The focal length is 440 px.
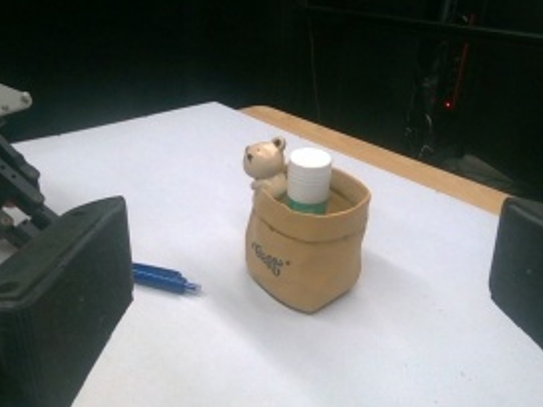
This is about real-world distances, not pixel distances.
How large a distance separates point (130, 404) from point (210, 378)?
4.4cm

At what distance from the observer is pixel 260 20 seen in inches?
56.41

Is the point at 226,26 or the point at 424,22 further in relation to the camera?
the point at 226,26

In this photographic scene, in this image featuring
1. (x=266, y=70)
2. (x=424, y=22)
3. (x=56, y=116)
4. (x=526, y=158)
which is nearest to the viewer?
(x=56, y=116)

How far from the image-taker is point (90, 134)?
0.562 metres

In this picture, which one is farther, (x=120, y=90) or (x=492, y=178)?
(x=492, y=178)

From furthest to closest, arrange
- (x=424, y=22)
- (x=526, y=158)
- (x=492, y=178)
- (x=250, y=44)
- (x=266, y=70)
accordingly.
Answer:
(x=492, y=178) > (x=526, y=158) > (x=266, y=70) > (x=250, y=44) > (x=424, y=22)

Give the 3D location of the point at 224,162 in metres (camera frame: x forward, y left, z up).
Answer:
(0.501, 0.054, 0.048)

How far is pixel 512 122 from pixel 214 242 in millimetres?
1748

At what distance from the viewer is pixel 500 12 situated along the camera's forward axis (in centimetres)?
176.1

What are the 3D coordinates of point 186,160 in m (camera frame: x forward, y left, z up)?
(0.500, 0.098, 0.050)

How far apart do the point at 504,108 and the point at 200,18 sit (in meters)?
1.271

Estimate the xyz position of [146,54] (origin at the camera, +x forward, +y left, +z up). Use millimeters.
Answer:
(1169, 342, 408)

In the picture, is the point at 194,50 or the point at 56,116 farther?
the point at 194,50

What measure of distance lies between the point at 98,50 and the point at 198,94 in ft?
1.171

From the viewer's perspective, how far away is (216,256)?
34.4 centimetres

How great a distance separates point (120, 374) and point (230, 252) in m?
0.130

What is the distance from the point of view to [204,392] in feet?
0.781

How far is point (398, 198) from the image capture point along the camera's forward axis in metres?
0.439

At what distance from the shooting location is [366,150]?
1.922 ft

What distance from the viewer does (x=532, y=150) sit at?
5.498 feet

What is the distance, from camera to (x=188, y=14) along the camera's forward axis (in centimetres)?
122.4

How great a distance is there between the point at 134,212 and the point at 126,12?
0.879m
